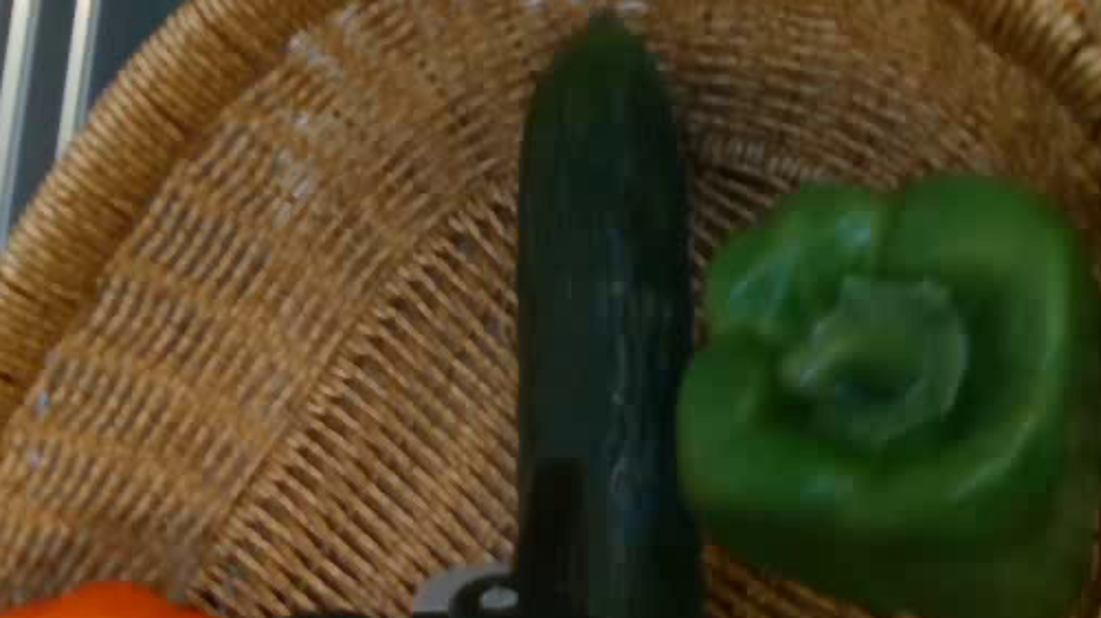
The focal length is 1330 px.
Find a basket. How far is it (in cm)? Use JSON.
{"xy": [225, 379], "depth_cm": 33.5}
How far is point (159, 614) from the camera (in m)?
0.30
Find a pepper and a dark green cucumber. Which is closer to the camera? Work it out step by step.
Pepper: pixel (899, 412), depth ≈ 22.4 cm
Dark green cucumber: pixel (603, 210), depth ≈ 28.1 cm
Depths: 22.4 < 28.1
Closer to the camera: pepper
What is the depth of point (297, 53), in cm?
30.1
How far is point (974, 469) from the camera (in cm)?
21.5
